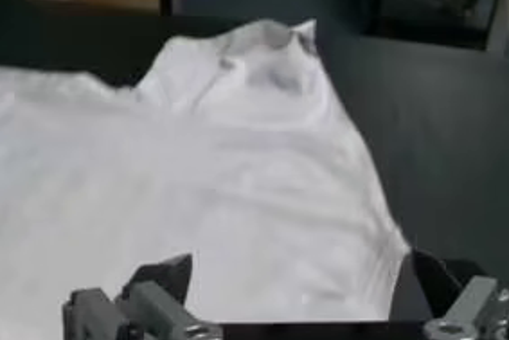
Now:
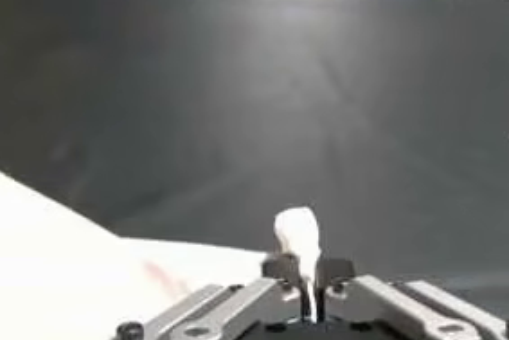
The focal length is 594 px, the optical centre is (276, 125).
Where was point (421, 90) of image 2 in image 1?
[483, 131]
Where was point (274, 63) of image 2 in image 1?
[386, 100]
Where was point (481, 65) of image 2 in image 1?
out of view
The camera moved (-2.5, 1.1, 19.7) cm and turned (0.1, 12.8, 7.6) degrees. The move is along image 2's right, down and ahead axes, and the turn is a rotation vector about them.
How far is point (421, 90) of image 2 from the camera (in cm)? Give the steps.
Same point in image 1: (483, 131)
Lens distortion: small
With the camera's turn undone = (483, 131) rotated by (-0.1, -12.8, -7.6) degrees = (342, 114)
Shift in x = 342 - 421 = -79 px
Pixels from centre = 342 - 276 = 66 px
Depth = (focal length · move right - pixels from centre · move ahead) / shift = (594 · (-2.5) - 66 · 19.7) / (-79) = (-1485 - 1300.2) / (-79) = -2785.2 / (-79) = 35.3 cm
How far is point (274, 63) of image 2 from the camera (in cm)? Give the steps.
Same point in image 1: (386, 100)
Lens distortion: small
With the camera's turn undone = (386, 100) rotated by (-0.1, -12.8, -7.6) degrees = (248, 96)
Shift in y = 96 - 63 = 33 px
Pixels from centre = 96 - 125 = -29 px
Depth = (focal length · move down - pixels from centre · move ahead) / shift = (594 · 1.1 - (-29) · 19.7) / 33 = (653.4 - (-571.3)) / 33 = 1224.7 / 33 = 37.1 cm
